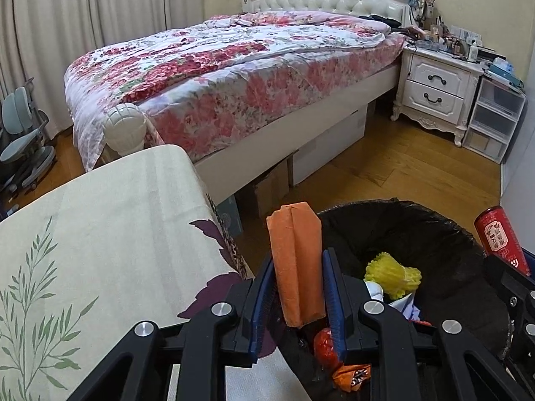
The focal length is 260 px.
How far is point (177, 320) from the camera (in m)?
0.134
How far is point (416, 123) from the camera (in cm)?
168.9
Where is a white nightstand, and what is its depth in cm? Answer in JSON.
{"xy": [438, 86], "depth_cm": 134.5}
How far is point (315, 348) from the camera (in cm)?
25.5
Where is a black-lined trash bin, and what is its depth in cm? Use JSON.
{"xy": [419, 236], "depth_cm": 30.5}
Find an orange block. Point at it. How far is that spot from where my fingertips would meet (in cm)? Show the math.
Where the fingertips would meet: at (297, 263), depth ≈ 13.1 cm
Orange block: at (295, 229), depth ≈ 10.7 cm
Forward = object depth − fingertip depth = 10.7 − 13.1 = -2.4 cm
Right of the fingertips ≈ -0.1 cm
Down from the fingertips ≈ -2.1 cm
Total distance = √(forward² + right² + down²) = √((-2.4)² + (-0.1)² + (-2.1)²) = 3.2 cm
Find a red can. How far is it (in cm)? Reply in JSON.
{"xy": [496, 235], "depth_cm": 11.8}
